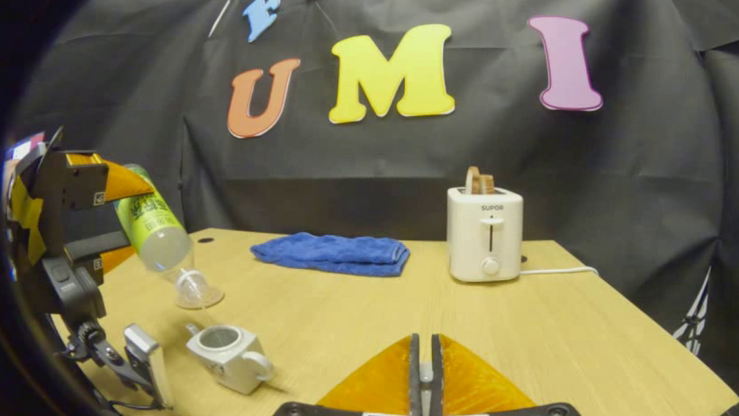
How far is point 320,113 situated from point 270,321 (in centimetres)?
67.2

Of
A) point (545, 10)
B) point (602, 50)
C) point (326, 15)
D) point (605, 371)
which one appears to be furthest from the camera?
point (326, 15)

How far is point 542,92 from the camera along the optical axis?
53.5cm

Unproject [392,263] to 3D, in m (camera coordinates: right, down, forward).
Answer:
(0.045, 0.126, 0.568)

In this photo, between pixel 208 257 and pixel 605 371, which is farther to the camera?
pixel 208 257

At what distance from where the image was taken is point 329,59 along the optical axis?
790 millimetres

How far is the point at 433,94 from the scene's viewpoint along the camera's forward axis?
2.201 ft

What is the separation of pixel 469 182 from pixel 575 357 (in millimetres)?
421

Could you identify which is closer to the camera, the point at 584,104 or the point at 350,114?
the point at 584,104

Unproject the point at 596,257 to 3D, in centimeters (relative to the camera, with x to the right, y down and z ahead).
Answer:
(56.1, 14.6, 54.6)

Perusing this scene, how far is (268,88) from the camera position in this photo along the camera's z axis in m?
0.895

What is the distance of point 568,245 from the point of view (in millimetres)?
591

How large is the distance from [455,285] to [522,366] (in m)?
0.247

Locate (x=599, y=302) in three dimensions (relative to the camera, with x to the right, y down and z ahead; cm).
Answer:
(32.8, 16.2, 30.0)

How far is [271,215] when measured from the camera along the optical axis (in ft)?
3.001

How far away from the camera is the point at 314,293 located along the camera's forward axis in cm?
46.2

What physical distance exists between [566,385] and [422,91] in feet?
2.440

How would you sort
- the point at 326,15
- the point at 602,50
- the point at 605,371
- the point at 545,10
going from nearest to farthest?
the point at 605,371
the point at 602,50
the point at 545,10
the point at 326,15

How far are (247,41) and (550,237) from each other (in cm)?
136.4

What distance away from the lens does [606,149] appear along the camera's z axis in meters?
0.494

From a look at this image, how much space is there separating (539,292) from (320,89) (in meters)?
0.827

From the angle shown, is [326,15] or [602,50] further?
[326,15]

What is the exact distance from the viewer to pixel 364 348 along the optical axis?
0.295 metres
